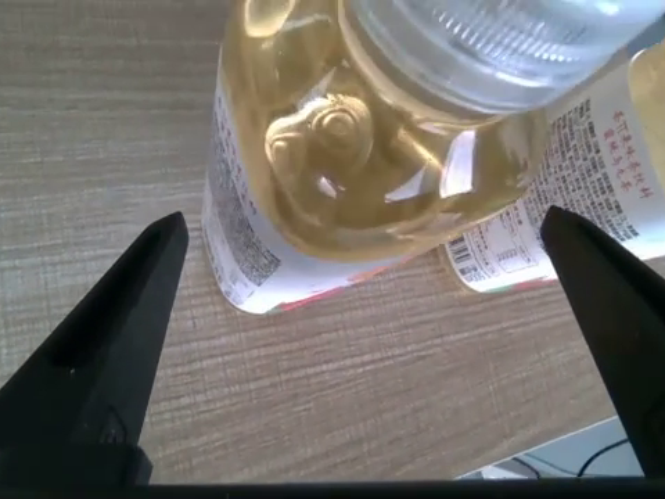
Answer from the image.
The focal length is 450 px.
Operator: Less than 0.4 meters between the lens and the surface at [184, 164]? Return a boolean.
Robot: true
Operator: closest to cam between the surface at [564, 387] and the surface at [654, 250]? Tell me briefly.
Robot: Should be the surface at [654, 250].
Operator: How far is the surface at [24, 58] from me, looking through this camera (metres)? No need to be exact. Tell me briefly.
Robot: Depth: 0.21 meters.
Operator: Determine whether the surface at [633, 416] is positioned at a distance of less than 0.12 meters from the camera. Return a boolean.
Robot: true
